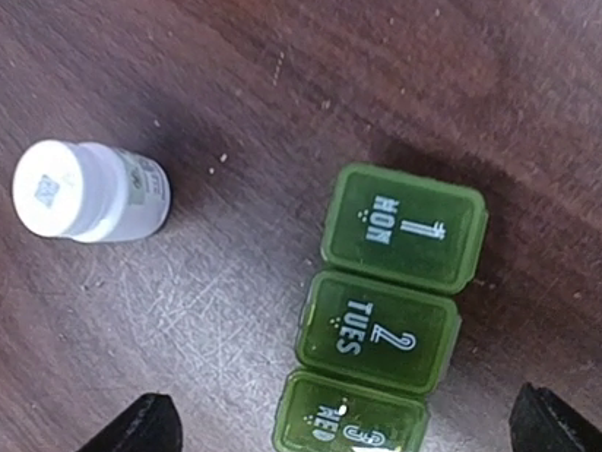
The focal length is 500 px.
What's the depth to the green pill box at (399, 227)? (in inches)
5.0 in
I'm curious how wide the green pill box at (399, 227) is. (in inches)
1.1 in
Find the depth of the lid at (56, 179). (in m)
0.113 m
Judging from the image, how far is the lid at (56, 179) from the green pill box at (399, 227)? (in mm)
90 mm
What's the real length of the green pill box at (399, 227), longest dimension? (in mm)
41 mm
